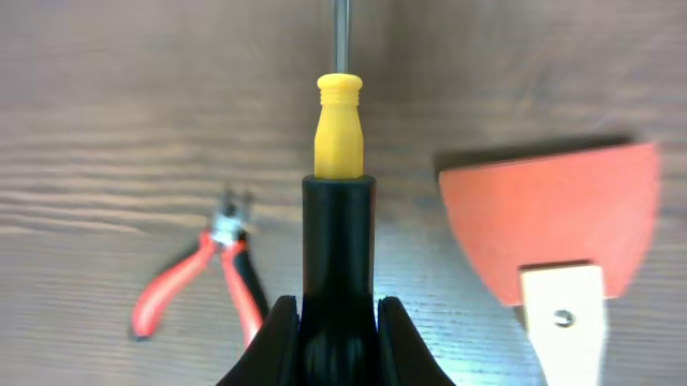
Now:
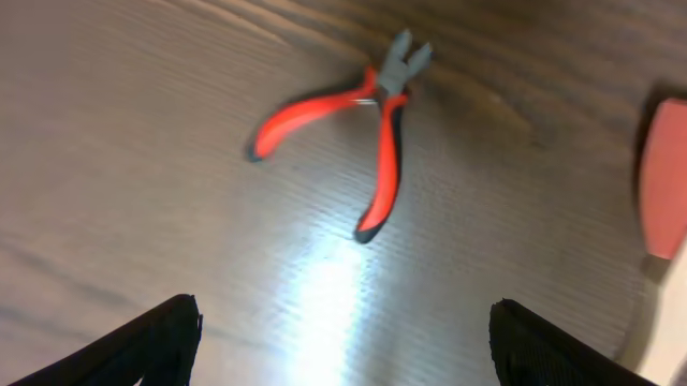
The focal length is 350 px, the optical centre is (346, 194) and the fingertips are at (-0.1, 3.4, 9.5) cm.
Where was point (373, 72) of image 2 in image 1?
[206, 233]
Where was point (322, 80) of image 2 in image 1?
[178, 249]
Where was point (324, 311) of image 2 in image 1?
out of view
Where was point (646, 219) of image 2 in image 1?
[482, 275]
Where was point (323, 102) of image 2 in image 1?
[181, 267]
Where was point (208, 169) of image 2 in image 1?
[109, 358]
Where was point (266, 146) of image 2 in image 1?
[146, 321]
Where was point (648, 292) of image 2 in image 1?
[526, 341]
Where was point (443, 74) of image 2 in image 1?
[271, 210]
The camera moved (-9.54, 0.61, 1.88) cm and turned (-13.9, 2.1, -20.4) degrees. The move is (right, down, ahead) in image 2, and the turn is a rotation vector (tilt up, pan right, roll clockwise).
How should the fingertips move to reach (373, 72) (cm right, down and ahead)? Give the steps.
In image 1: (206, 233)
Lens distortion: small
Corrected for the turn = (206, 233) rotated by (13.9, -2.1, 20.4) degrees = (198, 94)
Disparity in x = 198 − 373 = -175 px
Pixels from centre = 198 − 346 = -148 px
Depth = (focal length × move right − pixels from centre × move ahead) ÷ disparity = (350 × (-9.54) − (-148) × 1.88) ÷ (-175) = (-3339 − (-278.24)) ÷ (-175) = -3060.76 ÷ (-175) = 17.5 cm
Right of the camera = (x − centre x) × depth ÷ focal length = (373 − 346) × 17.5 ÷ 350 = 1.4 cm
Down from the camera = (y − centre y) × depth ÷ focal length = (72 − 194) × 17.5 ÷ 350 = -6.1 cm
Offset = (right, down, depth) − fingertips = (1.4, -6.1, 17.5) − (-0.1, 3.4, 9.5) = (1.5, -9.5, 8.0) cm
Would the fingertips close on that exact spot? no
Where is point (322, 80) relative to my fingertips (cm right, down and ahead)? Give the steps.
In image 1: (178, 249)
Lens distortion: small
Corrected for the turn = (178, 249) rotated by (13.9, -2.1, 20.4) degrees = (166, 99)
Disparity in x = 166 − 322 = -156 px
Pixels from centre = 166 − 346 = -180 px
Depth = (focal length × move right − pixels from centre × move ahead) ÷ disparity = (350 × (-9.54) − (-180) × 1.88) ÷ (-156) = (-3339 − (-338.4)) ÷ (-156) = -3000.6 ÷ (-156) = 19.2 cm
Right of the camera = (x − centre x) × depth ÷ focal length = (322 − 346) × 19.2 ÷ 350 = -1.3 cm
Down from the camera = (y − centre y) × depth ÷ focal length = (80 − 194) × 19.2 ÷ 350 = -6.3 cm
Offset = (right, down, depth) − fingertips = (-1.3, -6.3, 19.2) − (-0.1, 3.4, 9.5) = (-1.2, -9.7, 9.7) cm
Would the fingertips close on that exact spot? no
